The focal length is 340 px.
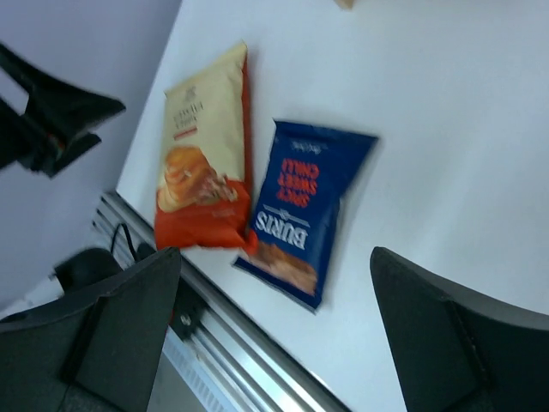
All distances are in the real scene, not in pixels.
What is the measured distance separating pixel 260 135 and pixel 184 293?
255 millimetres

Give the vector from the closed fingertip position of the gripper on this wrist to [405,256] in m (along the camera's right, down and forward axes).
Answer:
(0.123, 0.025, 0.170)

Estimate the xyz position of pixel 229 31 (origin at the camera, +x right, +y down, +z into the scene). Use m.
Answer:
(-0.077, -0.285, 0.533)

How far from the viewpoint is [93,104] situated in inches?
13.65

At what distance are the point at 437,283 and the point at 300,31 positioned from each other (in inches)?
16.90

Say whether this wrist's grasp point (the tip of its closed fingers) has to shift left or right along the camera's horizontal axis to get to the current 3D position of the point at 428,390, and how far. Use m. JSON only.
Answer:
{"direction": "right", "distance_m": 0.044}

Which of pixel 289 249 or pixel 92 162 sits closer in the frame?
pixel 289 249

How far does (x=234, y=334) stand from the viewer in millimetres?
444

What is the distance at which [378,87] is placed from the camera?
0.361 metres

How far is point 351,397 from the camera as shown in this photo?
0.332m

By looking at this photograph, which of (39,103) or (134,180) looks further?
(134,180)

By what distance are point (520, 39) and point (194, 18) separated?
0.519 m

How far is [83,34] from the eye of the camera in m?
0.579

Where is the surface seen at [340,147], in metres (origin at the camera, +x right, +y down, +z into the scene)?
(0.066, -0.066, 0.355)

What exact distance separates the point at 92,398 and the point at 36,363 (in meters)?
0.025

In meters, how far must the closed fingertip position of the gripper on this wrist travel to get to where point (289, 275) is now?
0.229

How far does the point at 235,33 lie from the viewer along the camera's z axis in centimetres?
52.3

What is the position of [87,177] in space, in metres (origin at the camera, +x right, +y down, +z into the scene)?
(-0.393, -0.067, 0.686)

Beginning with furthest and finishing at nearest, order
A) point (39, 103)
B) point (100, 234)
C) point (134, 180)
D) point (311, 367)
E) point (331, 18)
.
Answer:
point (100, 234)
point (134, 180)
point (331, 18)
point (311, 367)
point (39, 103)

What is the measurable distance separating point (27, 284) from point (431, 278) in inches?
32.22

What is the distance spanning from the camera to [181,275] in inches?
20.42

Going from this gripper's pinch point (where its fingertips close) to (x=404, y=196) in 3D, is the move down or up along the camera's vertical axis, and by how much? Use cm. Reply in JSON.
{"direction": "up", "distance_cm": 3.3}

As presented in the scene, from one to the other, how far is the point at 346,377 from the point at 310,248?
13.5cm

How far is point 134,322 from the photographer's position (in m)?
0.102

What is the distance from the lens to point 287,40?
0.453 metres

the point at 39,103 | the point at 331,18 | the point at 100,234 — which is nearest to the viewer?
the point at 39,103

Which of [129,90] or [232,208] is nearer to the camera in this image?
[232,208]
